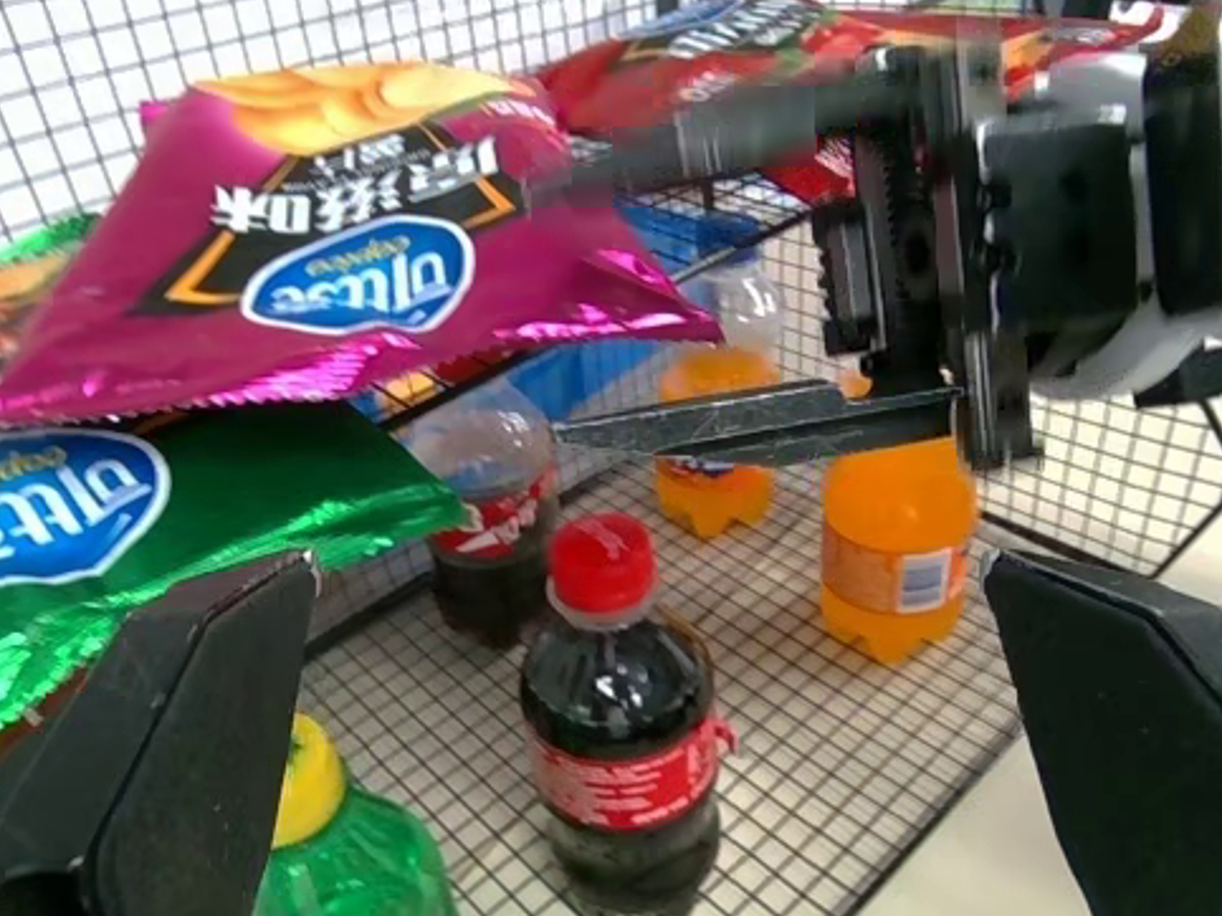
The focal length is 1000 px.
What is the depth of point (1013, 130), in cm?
15.8
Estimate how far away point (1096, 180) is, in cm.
15.7
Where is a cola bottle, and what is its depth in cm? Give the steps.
Location: (626, 727)
Opposite edges: (533, 736), (712, 703)
Apparent size = √((712 − 533)² + (736 − 703)²) = 182 px
True size ≈ 5.6 cm
Depth = focal length × true size ÷ apparent size = 1000 × 5.6 ÷ 182 = 30.8 cm
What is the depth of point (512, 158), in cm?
23.6
